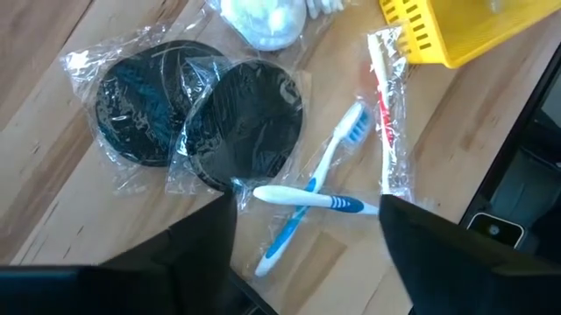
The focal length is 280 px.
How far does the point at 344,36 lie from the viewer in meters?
0.228

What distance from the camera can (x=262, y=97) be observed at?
0.659 ft

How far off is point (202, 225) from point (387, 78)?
200 mm

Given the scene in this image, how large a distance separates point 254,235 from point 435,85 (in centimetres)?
21.1

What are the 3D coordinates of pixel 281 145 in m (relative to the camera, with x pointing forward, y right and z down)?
(0.215, 0.000, -0.011)

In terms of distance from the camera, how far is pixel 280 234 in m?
0.220

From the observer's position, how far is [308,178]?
9.00 inches

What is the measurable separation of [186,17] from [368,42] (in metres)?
0.141

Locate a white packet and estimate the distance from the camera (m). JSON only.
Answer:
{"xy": [264, 18], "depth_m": 0.192}

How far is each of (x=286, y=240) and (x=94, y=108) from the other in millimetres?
162

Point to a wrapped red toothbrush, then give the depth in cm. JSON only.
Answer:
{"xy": [386, 115], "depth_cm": 22.5}

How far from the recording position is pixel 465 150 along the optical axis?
28.0 centimetres

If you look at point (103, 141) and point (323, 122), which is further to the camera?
point (323, 122)

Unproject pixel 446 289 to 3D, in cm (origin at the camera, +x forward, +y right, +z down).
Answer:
(6.9, 4.0, 3.2)

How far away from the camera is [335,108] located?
0.232 metres

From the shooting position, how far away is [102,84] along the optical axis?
18.0 cm

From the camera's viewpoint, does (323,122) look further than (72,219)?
Yes

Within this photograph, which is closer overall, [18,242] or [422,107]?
[18,242]

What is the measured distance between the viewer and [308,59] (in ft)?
0.725
